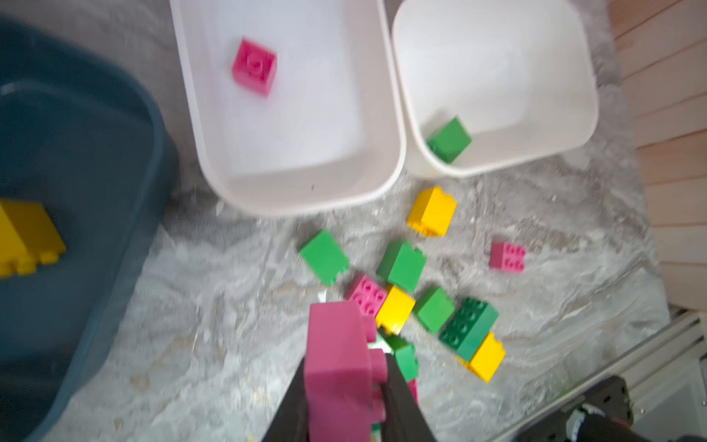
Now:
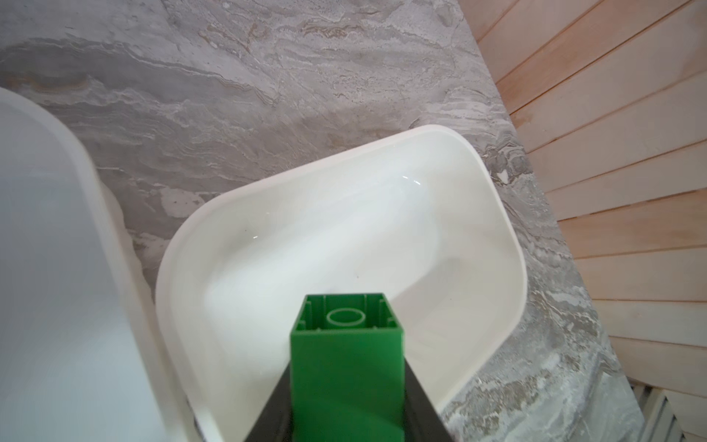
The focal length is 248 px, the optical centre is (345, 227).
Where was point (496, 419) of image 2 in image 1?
[540, 247]
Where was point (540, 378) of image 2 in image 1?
[583, 240]
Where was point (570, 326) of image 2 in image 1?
[621, 219]
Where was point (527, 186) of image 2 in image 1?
[611, 96]
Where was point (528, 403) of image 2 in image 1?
[568, 251]
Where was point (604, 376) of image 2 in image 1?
[641, 270]
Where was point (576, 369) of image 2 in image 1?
[616, 251]
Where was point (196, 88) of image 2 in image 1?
out of view
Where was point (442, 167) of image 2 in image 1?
[546, 38]
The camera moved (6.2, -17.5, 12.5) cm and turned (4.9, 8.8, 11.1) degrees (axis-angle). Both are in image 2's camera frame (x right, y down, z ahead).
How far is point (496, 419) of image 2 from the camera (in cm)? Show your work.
Match in image 1: (540, 247)
Lens distortion: small, but non-square pixels can throw off triangulation
Depth ≈ 25.3 cm
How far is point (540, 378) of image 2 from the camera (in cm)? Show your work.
Match in image 1: (583, 240)
Lens distortion: small, but non-square pixels can throw off triangulation
Depth ≈ 28.8 cm
